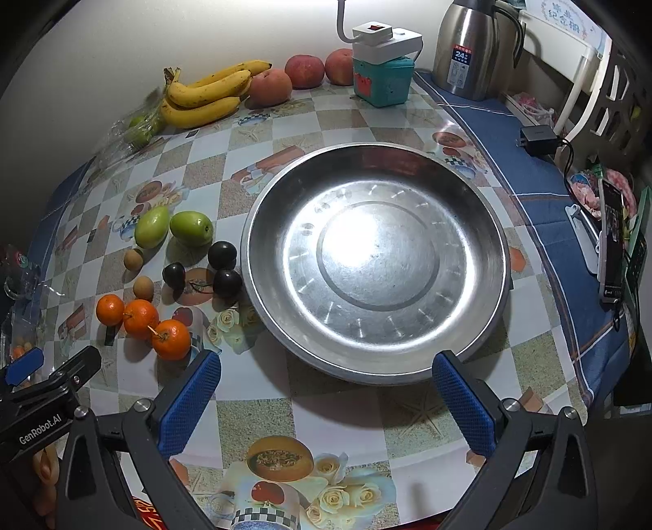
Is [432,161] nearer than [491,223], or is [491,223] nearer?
[491,223]

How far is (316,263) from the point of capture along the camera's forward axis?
223 millimetres

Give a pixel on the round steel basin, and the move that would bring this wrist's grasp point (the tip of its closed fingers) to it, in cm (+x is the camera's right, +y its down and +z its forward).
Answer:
[484,212], offset (15.5, -10.3, 7.3)

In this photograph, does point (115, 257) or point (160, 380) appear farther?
point (115, 257)

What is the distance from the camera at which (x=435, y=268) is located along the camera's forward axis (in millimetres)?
214

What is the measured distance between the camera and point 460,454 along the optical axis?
0.470ft

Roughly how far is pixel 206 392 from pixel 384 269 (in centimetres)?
17.3

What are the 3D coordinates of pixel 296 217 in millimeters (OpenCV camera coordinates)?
(-28, -61, 239)

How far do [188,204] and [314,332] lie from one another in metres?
0.221

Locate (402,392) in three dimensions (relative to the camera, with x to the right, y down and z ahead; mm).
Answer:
(61, 87, 175)

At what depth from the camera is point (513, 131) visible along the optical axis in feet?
0.999

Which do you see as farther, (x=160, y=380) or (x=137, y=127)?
(x=137, y=127)

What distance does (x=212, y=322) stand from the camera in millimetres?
208

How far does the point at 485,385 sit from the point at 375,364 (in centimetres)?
10.1

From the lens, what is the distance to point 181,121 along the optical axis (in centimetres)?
32.4

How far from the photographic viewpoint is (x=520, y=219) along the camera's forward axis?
22.8 centimetres

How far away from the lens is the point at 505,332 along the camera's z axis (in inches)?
7.25

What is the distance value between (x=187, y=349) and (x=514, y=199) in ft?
1.306
